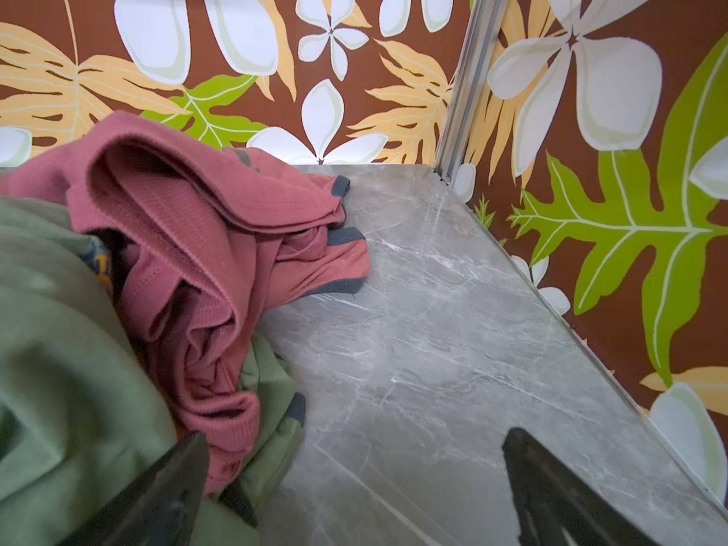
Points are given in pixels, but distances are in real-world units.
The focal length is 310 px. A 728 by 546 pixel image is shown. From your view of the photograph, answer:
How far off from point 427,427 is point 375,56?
0.454 metres

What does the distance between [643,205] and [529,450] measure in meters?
0.288

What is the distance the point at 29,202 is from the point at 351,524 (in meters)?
0.214

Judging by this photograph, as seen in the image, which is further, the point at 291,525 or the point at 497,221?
the point at 497,221

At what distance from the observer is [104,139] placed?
9.7 cm

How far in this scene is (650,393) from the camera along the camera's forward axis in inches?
10.93

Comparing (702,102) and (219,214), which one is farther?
(702,102)

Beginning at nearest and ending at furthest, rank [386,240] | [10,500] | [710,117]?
1. [10,500]
2. [710,117]
3. [386,240]

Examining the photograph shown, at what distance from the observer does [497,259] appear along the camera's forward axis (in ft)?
1.151

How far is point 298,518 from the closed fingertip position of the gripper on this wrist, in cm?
10.6

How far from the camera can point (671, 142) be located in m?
0.247

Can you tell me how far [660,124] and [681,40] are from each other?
5.4cm

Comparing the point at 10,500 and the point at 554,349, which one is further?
the point at 554,349

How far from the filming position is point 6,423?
8.6 centimetres

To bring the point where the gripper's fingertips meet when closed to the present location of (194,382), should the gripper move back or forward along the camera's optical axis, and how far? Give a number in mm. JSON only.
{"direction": "forward", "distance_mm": 65}

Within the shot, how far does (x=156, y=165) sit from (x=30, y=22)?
1.393 ft

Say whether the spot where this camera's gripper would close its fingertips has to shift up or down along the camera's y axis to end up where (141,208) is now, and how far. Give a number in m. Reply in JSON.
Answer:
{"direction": "up", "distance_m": 0.074}

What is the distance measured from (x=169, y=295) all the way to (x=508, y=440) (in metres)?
0.148

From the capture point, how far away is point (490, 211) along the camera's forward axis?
48.2cm

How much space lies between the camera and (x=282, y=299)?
0.259 metres

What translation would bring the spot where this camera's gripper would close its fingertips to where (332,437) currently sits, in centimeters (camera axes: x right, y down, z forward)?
(-1.6, 4.8, 10.2)

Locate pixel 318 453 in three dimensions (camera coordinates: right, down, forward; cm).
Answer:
(-2.8, 10.4, 18.8)

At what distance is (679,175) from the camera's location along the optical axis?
24.4cm

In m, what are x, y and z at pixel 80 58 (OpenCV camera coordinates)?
(-0.351, -0.249, 0.366)

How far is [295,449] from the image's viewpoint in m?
0.185

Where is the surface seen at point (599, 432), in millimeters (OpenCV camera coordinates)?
(164, 104, 220)

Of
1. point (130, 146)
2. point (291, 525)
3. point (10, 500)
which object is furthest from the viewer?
point (291, 525)
